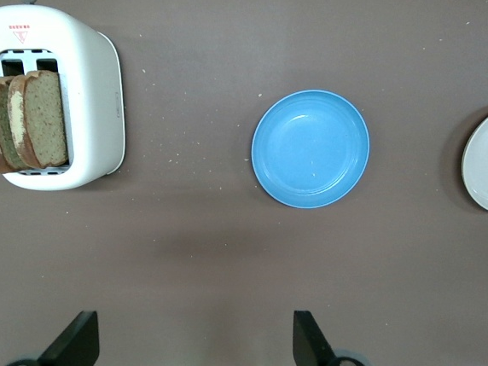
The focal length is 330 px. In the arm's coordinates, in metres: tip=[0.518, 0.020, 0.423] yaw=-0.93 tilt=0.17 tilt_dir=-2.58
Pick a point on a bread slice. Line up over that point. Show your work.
Bread slice: at (36, 114)
Spot straight below the gripper: (214, 165)
Gap right in the image ~ -0.186 m
Gap up in the image ~ 0.096 m
Image right, in the arm's axes = (cos(yaw), sin(yaw)) = (cos(-0.93), sin(-0.93)) = (0.598, -0.802)
Image up, in the arm's axes = (-sin(yaw), cos(yaw)) = (0.802, 0.598)
Move = gap right * image right + gap up * image up = -0.186 * (0.598, -0.802) + 0.096 * (0.802, 0.598) = (-0.034, 0.207) m
Goal = tip + move = (0.518, 0.020) + (-0.034, 0.207) = (0.484, 0.227) m
Distance to move = sqrt((-0.034)**2 + 0.207**2) = 0.210 m
Lined up already (within 0.02 m)? 0.210 >= 0.02, so no
